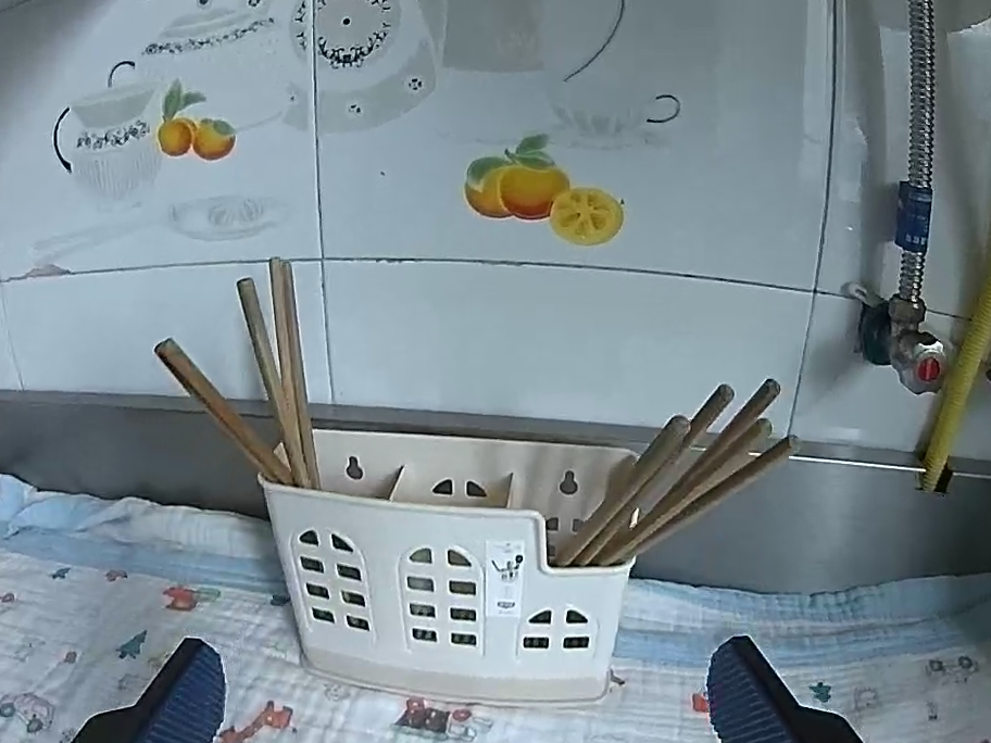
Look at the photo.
Measured across, the pale slotted holder comes to 18.6 centimetres.
The estimated depth of the wooden utensil near (170, 351) from the camera is 27.0 centimetres.
The distance separating the wooden utensil near (170, 351) and the pale slotted holder near (423, 581) is roughly 17.0 centimetres.
